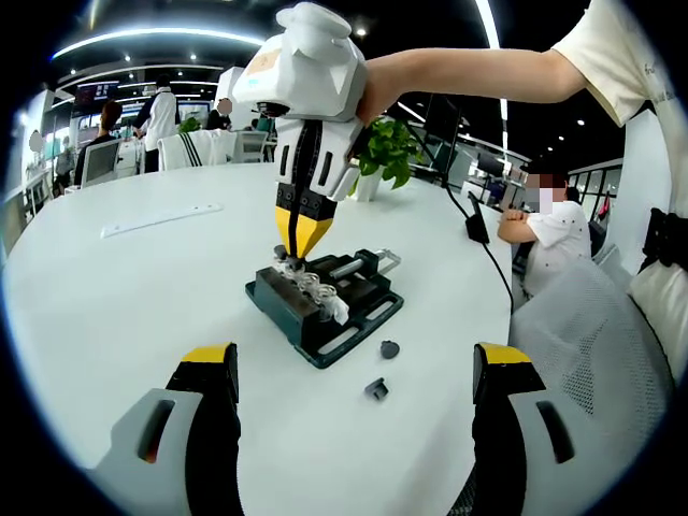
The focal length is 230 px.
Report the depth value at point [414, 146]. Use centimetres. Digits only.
65.5
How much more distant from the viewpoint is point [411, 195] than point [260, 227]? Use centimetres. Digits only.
64.3
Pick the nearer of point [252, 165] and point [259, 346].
point [259, 346]
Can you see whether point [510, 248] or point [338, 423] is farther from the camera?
point [510, 248]
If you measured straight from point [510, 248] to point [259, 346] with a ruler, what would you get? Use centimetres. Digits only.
80.2
